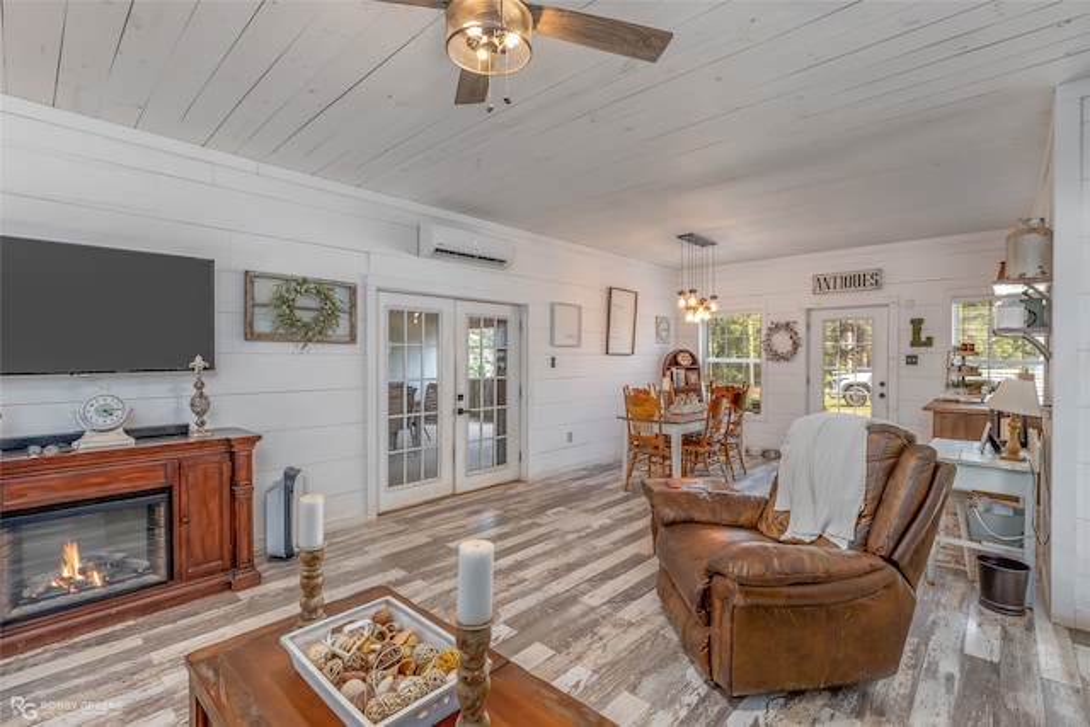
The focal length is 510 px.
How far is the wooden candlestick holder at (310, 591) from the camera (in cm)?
159.5
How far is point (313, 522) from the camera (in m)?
1.566
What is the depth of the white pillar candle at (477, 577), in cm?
106.9
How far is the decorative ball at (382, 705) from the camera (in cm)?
119.5
